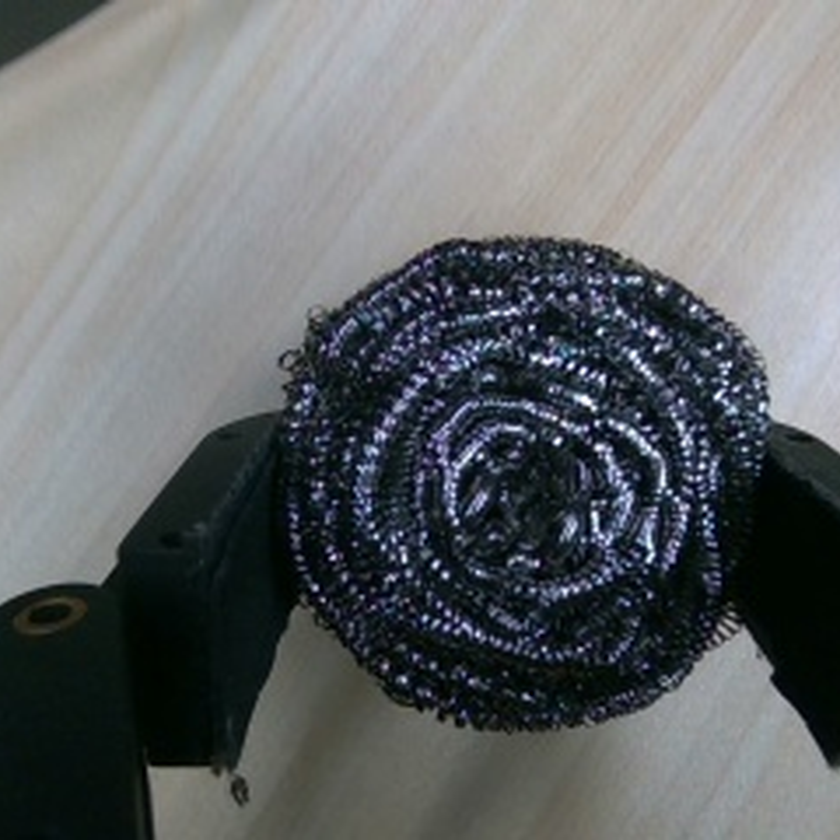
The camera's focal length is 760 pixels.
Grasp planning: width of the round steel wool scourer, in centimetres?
4.8

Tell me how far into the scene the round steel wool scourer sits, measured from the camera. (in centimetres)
7.3

